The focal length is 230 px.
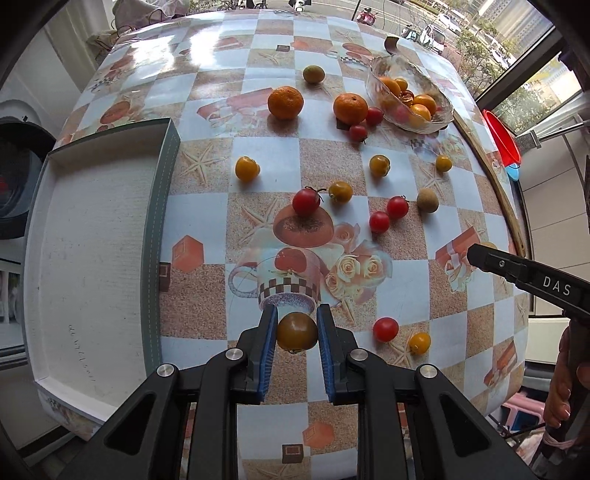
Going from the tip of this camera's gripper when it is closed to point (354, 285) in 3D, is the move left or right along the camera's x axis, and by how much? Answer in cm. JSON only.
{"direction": "right", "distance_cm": 4.7}

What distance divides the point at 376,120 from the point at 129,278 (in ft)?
0.920

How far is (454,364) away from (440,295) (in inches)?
3.27

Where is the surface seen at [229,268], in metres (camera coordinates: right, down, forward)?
(-0.052, 0.012, 0.169)

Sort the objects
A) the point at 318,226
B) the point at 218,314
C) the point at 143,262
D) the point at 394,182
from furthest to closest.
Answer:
the point at 394,182
the point at 318,226
the point at 218,314
the point at 143,262

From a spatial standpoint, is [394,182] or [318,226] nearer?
[318,226]

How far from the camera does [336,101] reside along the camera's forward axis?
187 millimetres

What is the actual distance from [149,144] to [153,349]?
7.17 inches

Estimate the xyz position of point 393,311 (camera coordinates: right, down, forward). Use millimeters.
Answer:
(83, 51, 181)

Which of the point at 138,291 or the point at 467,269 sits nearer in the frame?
the point at 138,291

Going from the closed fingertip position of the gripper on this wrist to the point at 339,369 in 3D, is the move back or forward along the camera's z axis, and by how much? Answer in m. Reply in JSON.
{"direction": "back", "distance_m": 0.062}

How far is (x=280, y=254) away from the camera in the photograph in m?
0.176

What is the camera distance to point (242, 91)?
0.203 meters

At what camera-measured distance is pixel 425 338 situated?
0.171 m

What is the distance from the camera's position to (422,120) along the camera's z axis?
17.8 centimetres

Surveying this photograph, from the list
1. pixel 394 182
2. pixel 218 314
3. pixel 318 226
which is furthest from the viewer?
pixel 394 182

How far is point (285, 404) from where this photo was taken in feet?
0.506

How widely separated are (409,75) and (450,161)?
14.2cm

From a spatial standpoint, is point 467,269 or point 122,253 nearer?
point 122,253

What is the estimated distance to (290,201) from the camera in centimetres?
18.6

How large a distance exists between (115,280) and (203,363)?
0.336 ft

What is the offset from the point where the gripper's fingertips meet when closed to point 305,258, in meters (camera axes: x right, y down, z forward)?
(0.006, -0.030, 0.048)

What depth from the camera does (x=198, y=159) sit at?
0.181 meters

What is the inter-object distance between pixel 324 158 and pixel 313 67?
0.415 ft

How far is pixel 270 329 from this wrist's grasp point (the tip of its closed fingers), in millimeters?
40

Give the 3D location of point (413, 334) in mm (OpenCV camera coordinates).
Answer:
(107, 75, 180)

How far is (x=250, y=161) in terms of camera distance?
171mm
